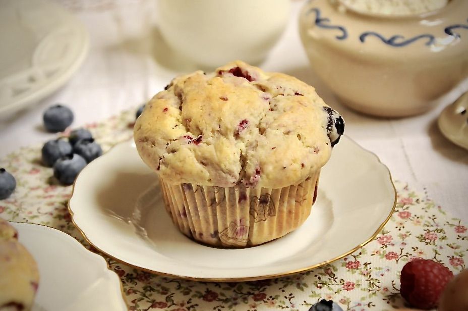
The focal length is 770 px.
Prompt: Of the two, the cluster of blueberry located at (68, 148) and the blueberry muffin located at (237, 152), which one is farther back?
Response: the cluster of blueberry

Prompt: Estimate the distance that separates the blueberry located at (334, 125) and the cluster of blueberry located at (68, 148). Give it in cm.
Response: 14.8 cm

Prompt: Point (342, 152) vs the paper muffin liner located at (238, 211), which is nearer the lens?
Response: the paper muffin liner located at (238, 211)

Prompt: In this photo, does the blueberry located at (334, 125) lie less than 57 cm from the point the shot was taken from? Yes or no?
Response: yes

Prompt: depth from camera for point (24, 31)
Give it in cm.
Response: 47.5 cm

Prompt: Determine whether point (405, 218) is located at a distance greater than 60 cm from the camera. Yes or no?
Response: no

